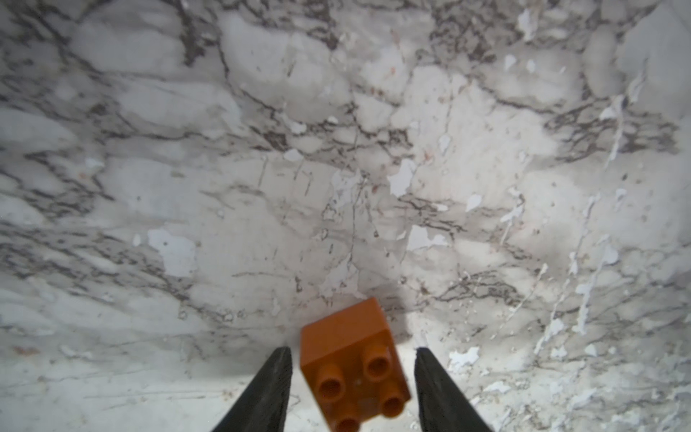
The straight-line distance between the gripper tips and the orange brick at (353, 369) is 1.6 centimeters.
